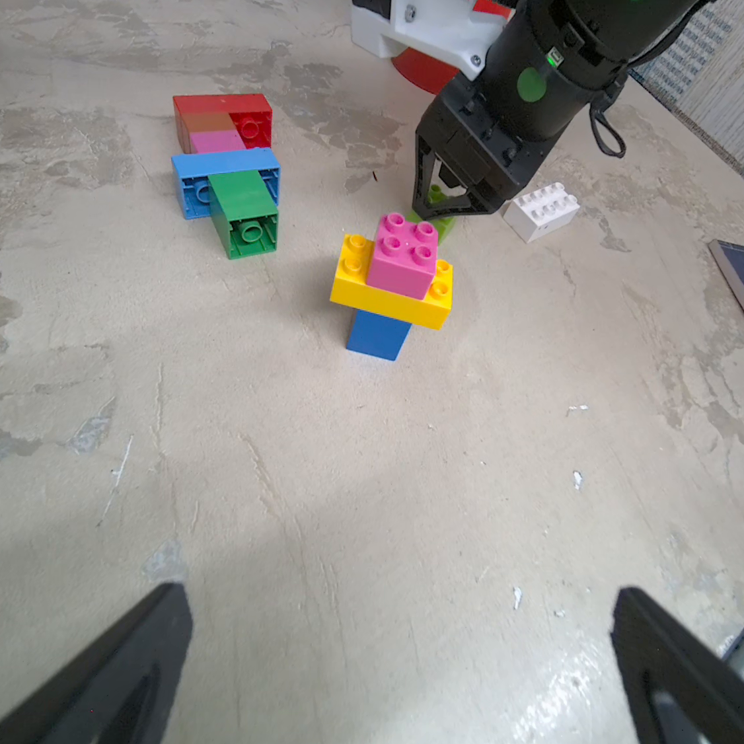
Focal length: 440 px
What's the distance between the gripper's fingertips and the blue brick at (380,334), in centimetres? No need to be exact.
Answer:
Something like 17 centimetres.
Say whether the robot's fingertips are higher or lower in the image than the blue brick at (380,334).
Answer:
The robot's fingertips are lower in the image.
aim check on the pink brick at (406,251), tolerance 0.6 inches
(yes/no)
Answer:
No.
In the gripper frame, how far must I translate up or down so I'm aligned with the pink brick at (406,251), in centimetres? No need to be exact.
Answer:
Move the gripper 3 centimetres up.
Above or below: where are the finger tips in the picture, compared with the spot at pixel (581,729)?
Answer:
The finger tips appear above the spot at pixel (581,729) in the picture.
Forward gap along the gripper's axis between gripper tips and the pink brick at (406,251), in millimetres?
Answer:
About 152 millimetres, forward only.
